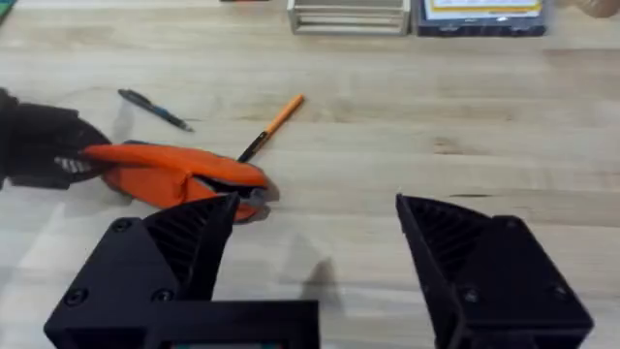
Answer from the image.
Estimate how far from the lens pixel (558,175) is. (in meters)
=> 0.460 m.
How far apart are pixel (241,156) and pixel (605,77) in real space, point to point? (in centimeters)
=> 53.5 cm.
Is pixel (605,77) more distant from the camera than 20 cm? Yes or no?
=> Yes.
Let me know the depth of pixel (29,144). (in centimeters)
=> 38.0 cm.
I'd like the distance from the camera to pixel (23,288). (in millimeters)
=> 451 mm.
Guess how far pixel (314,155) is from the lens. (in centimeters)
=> 49.5 cm.
